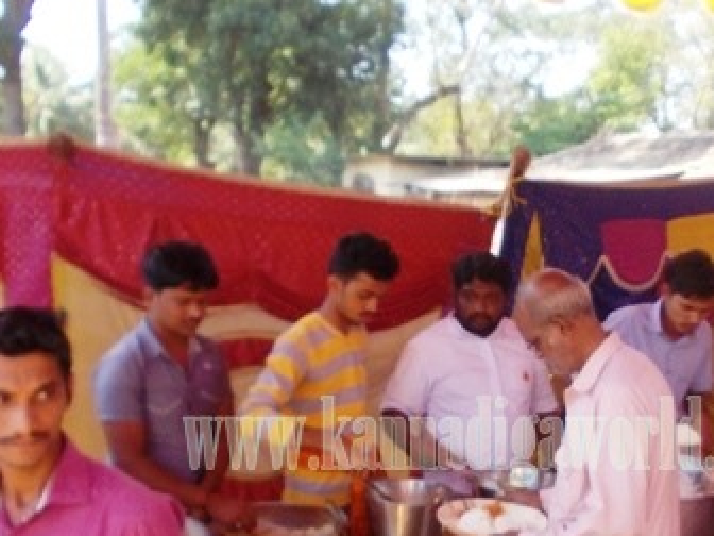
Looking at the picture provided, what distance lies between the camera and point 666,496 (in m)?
2.42

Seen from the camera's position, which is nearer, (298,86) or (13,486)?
(13,486)

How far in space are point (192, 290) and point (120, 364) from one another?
12.0 inches

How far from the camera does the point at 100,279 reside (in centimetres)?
464

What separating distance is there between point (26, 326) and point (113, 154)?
3.05 m

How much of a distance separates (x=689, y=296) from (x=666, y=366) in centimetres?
42

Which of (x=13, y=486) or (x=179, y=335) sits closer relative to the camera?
(x=13, y=486)

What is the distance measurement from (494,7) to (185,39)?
668 inches

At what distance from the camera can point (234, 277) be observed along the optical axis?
4913mm

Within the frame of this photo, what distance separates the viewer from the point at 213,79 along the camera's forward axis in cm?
1839

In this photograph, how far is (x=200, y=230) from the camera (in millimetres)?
4846

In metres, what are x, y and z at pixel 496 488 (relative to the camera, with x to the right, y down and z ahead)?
(0.46, 0.73, 3.10)

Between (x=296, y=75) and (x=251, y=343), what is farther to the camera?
(x=296, y=75)

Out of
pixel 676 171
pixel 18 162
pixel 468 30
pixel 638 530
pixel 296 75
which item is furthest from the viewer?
pixel 468 30

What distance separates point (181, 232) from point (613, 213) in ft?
8.06

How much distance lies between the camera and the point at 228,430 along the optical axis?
3.24 meters

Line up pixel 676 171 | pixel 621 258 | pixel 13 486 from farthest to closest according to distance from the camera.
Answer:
pixel 676 171 > pixel 621 258 > pixel 13 486

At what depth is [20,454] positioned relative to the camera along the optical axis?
1632mm

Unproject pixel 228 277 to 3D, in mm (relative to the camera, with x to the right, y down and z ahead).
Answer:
(-634, 53, 4905)

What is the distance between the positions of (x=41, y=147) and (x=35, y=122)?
822 inches

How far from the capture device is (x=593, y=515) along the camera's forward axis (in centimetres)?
232

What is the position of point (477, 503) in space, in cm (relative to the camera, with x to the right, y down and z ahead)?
(37, 73, 291)

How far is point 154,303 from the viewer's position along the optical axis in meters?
3.04
